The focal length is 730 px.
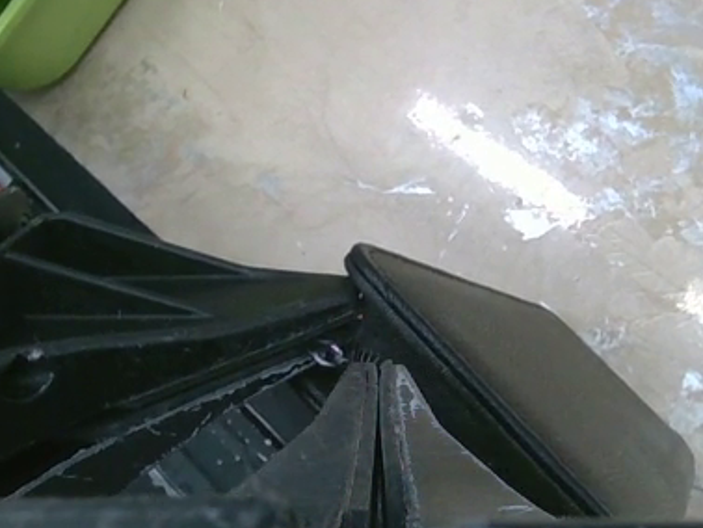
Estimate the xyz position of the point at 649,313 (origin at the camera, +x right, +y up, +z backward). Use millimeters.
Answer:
(145, -24, -347)

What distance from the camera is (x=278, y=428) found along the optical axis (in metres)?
0.412

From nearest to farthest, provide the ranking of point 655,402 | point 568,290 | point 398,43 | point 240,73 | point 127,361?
point 127,361 < point 655,402 < point 568,290 < point 398,43 < point 240,73

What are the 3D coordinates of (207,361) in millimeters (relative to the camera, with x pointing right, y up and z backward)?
(-30, -21, -155)

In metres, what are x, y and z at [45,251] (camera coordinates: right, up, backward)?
(-0.074, 0.003, -0.180)

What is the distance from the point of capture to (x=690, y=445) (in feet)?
1.072

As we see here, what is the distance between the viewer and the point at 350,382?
0.425 ft

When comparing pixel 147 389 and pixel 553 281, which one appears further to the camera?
pixel 553 281

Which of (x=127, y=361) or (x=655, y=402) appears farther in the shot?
(x=655, y=402)

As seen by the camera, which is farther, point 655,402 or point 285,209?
point 285,209

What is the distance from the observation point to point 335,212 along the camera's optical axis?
1.403 feet

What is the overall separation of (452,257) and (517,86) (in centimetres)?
10.0

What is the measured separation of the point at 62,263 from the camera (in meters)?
0.183

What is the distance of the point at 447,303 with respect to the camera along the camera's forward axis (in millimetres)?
198

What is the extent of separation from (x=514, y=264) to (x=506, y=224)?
0.074 feet

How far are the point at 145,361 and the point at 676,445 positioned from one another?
9.77 inches

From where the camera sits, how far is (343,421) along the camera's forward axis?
108 millimetres

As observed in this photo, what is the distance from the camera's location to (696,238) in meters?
0.345

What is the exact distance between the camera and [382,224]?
414mm

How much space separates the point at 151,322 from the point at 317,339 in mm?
37

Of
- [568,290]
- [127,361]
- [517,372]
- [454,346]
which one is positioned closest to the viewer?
[127,361]

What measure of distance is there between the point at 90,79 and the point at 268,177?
0.174 meters

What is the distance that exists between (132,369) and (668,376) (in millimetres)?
274
